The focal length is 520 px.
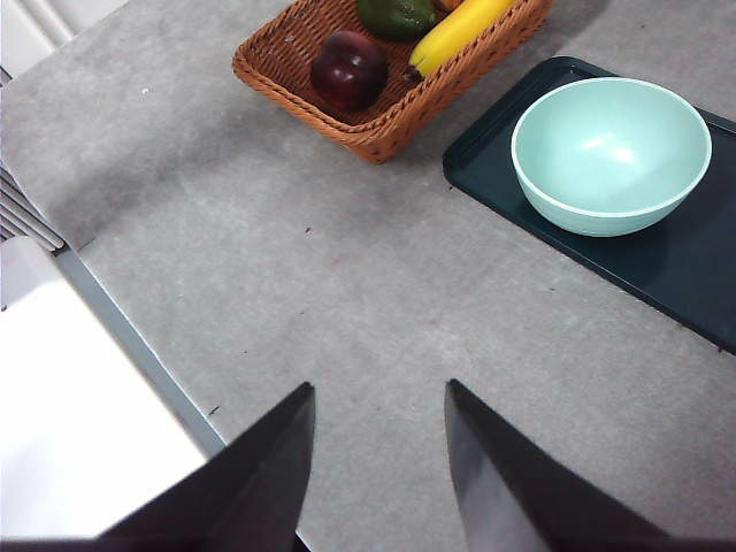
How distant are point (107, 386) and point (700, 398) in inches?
15.53

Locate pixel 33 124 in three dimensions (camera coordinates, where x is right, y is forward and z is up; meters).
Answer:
(-0.382, 0.579, 0.167)

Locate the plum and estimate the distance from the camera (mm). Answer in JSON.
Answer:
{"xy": [347, 69], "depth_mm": 432}

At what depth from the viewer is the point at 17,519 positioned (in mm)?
345

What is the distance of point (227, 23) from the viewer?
0.60 meters

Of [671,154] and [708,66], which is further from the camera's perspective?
[708,66]

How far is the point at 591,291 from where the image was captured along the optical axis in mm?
349

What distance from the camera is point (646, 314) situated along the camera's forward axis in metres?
0.33

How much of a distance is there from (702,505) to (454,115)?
337mm

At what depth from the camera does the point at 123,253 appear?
45.2cm

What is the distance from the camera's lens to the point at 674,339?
322 millimetres

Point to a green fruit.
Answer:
(397, 15)

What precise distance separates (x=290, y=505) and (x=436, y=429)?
0.23m

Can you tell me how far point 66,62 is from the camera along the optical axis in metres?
0.63

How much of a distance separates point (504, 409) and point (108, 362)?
0.29 metres

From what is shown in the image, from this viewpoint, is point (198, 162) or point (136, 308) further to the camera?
point (198, 162)

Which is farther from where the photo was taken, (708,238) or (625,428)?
(708,238)

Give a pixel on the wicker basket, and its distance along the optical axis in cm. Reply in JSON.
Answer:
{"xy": [380, 121], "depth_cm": 38.1}

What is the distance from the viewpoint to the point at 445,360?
343 mm

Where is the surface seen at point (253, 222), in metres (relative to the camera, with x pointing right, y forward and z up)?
(-0.105, 0.441, 0.044)

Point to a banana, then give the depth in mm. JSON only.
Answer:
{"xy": [466, 28], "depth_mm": 429}
